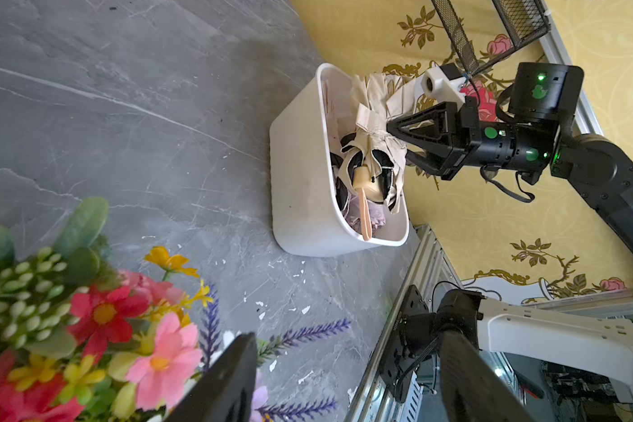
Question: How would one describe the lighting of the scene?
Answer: Bright and fairly even

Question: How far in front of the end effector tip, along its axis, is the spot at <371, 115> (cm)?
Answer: 31.6

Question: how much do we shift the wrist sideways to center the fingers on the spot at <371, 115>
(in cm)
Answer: right by 3.4

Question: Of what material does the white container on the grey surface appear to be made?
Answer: Smooth, rigid plastic

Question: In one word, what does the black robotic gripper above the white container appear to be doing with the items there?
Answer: Handling

